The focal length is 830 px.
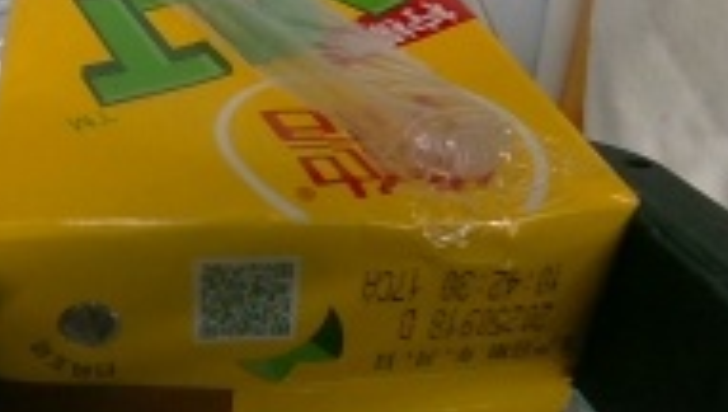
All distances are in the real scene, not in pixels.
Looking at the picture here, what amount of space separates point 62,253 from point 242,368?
2.1 centimetres

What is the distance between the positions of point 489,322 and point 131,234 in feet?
0.120

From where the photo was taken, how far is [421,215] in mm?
79

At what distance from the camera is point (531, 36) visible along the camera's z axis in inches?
10.31

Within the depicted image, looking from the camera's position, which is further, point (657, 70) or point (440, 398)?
point (657, 70)

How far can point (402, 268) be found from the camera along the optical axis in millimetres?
80

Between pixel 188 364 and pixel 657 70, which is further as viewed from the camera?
pixel 657 70

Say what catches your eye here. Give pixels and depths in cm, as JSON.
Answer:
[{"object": "yellow carton", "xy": [276, 200], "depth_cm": 7.6}]

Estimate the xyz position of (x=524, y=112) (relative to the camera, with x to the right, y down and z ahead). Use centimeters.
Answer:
(1.7, -1.0, 9.5)

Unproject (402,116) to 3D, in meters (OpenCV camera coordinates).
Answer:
(0.004, -0.009, 0.089)

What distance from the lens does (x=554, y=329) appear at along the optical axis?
89mm

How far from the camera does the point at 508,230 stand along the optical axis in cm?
8.1

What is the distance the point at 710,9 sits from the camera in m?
0.179

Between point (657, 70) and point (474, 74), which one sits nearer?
point (474, 74)

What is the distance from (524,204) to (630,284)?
1.4 cm

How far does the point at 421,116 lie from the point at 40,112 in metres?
0.040

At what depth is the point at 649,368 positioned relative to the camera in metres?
0.086

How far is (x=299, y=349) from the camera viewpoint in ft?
0.268
